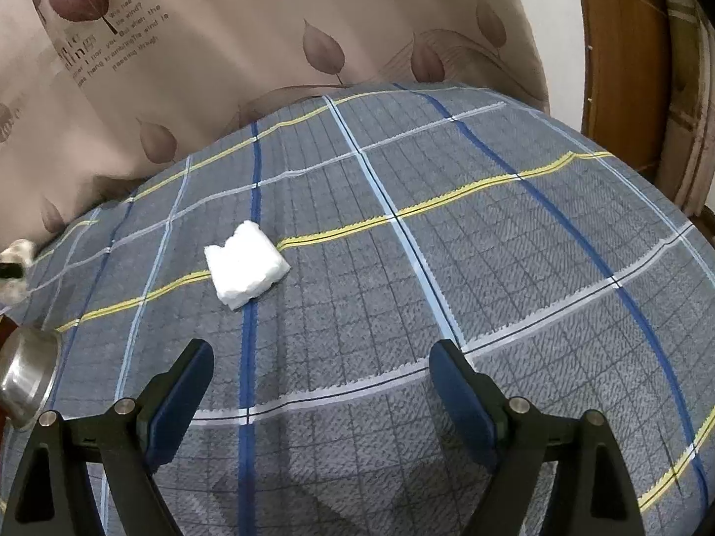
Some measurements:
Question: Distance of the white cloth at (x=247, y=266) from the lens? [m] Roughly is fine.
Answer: 0.18 meters

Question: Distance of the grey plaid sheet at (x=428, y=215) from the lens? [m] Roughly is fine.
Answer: 0.19 meters

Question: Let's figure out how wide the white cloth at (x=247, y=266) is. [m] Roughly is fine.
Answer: 0.04 meters

